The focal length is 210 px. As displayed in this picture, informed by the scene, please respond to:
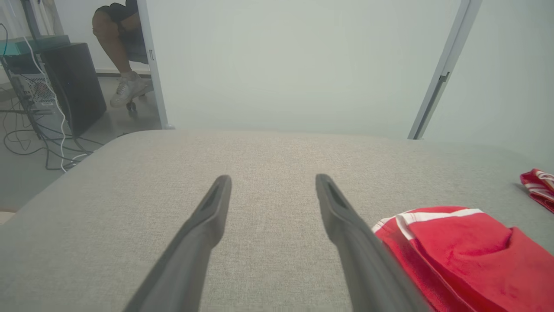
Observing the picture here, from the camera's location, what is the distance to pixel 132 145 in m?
0.42

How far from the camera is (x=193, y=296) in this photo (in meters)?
0.06

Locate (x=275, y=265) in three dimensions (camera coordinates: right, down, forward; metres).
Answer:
(-0.001, 0.107, 0.221)

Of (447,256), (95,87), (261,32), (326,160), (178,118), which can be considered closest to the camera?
(447,256)

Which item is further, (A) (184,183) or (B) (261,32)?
(B) (261,32)

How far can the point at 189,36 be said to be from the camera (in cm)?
65.8

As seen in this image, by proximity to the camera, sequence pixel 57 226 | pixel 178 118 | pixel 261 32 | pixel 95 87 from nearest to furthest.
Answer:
pixel 57 226, pixel 261 32, pixel 178 118, pixel 95 87

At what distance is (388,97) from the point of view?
77.4 centimetres

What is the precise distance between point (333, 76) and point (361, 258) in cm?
76.8

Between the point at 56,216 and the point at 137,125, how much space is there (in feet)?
4.92

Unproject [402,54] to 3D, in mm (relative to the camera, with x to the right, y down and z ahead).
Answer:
(427, -369, 700)

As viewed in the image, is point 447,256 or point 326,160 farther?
point 326,160

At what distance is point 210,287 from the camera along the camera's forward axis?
199mm

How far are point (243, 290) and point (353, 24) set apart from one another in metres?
0.77

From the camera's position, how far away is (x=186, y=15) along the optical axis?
0.63 metres

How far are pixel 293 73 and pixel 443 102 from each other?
58.7 centimetres

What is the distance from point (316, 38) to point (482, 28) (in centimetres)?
56.0

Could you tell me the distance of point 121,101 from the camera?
1674mm

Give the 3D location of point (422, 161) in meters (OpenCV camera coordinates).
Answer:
(0.292, -0.006, 0.418)

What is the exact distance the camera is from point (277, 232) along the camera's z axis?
254 mm

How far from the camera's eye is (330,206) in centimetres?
8.3

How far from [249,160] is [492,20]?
0.93 m

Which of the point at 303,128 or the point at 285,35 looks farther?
the point at 303,128
